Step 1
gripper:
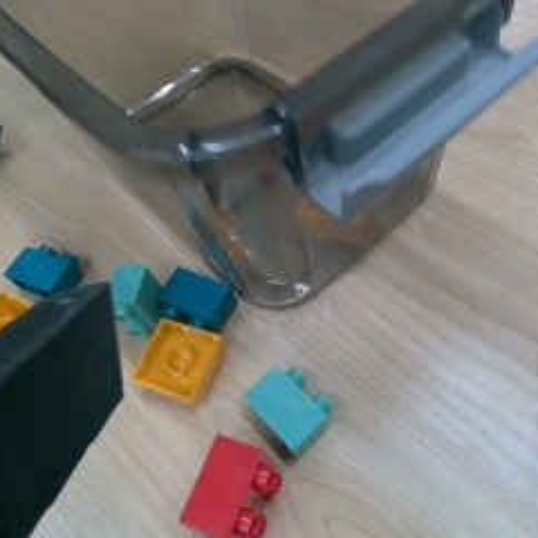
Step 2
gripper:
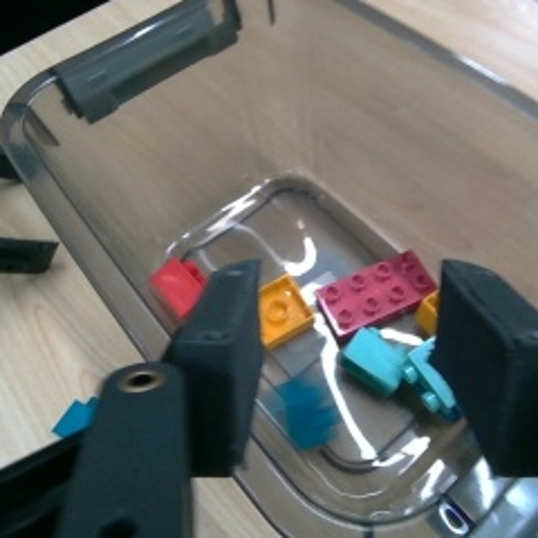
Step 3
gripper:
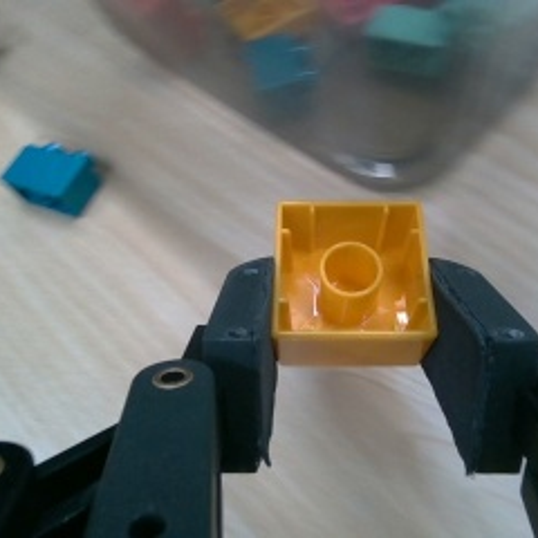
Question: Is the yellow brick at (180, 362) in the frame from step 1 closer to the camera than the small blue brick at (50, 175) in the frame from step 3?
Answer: No

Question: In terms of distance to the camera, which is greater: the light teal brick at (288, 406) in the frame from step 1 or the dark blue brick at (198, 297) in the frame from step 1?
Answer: dark blue brick

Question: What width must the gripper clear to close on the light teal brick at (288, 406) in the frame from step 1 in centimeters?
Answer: 2.0

